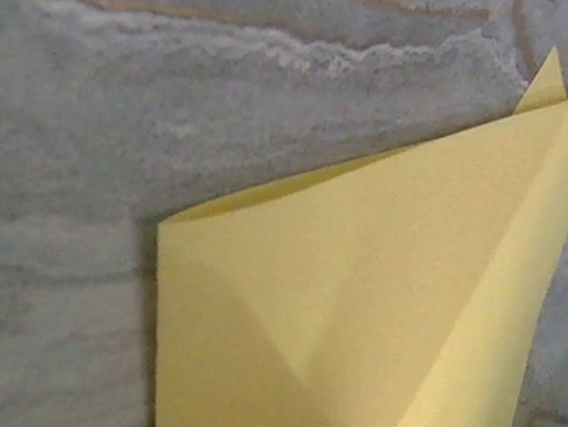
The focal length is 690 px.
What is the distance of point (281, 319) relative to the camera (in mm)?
73

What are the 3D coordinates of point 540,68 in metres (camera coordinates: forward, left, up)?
(0.101, -0.039, 0.022)

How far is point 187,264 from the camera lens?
61 mm

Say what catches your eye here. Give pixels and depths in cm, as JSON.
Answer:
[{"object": "paper", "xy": [382, 279], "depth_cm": 8.5}]

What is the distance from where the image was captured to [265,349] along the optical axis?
72 mm

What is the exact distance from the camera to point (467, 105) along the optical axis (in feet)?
0.291

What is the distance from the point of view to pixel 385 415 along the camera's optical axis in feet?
0.316

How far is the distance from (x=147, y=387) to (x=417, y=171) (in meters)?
0.041

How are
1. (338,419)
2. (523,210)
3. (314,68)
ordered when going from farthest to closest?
(523,210) > (338,419) > (314,68)

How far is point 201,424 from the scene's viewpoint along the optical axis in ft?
0.226

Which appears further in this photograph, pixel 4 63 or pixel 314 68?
pixel 314 68

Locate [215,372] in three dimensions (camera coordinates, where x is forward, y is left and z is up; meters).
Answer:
(0.068, 0.007, -0.016)

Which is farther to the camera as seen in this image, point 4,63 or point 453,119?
point 453,119

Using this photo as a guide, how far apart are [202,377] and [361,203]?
0.026m

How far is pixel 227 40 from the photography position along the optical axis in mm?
57

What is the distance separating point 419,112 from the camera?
8.1cm

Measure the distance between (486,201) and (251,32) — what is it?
5.4 centimetres

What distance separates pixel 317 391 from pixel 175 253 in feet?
0.103
